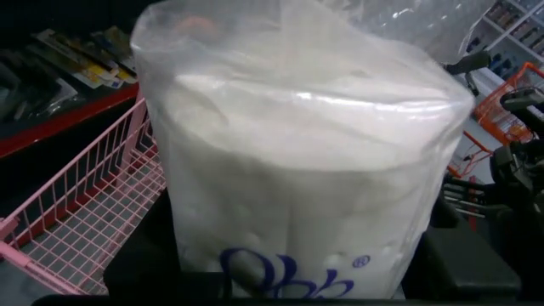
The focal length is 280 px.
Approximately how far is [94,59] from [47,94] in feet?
0.707

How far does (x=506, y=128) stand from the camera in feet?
8.423

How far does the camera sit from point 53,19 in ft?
2.972

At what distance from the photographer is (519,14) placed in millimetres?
3093

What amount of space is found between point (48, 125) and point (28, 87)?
108 millimetres

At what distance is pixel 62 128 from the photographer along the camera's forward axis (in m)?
0.835

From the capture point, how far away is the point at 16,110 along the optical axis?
73.6 cm

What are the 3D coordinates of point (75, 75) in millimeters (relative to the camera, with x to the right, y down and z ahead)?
(-597, -246, 877)

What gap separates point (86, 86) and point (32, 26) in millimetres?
237

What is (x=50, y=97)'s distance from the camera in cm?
79.4

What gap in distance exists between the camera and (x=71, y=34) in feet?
3.126

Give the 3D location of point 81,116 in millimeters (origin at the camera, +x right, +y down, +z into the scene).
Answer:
(-573, -115, 870)

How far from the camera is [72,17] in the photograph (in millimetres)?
952

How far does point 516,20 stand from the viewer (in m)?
3.117

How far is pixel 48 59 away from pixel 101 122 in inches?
9.05

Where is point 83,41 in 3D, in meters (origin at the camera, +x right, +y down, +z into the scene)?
(-0.629, -0.389, 0.967)

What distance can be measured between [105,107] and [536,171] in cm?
175.6
